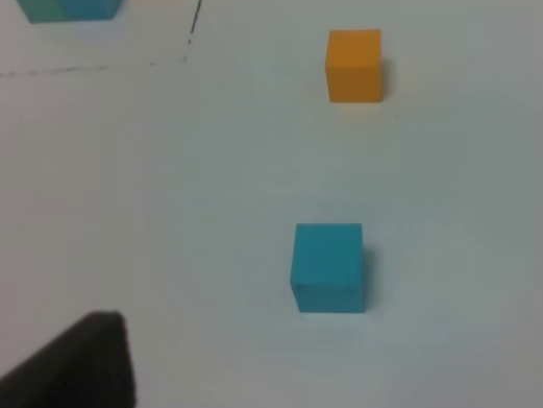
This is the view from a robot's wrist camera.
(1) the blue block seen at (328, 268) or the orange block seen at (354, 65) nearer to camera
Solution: blue block
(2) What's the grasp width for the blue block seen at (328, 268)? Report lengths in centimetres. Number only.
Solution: 4.2
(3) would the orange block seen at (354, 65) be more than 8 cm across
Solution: Nope.
